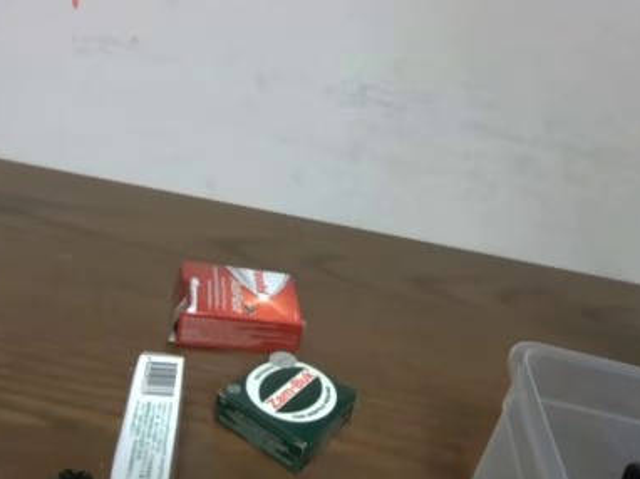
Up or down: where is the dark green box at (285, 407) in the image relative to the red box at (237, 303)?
Down
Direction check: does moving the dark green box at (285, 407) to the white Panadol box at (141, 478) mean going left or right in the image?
Left
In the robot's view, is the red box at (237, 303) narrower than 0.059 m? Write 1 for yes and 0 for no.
0
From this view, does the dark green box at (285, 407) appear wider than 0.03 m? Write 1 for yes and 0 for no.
1
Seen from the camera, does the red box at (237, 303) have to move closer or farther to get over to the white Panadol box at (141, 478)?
Closer
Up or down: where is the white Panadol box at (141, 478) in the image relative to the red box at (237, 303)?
Down
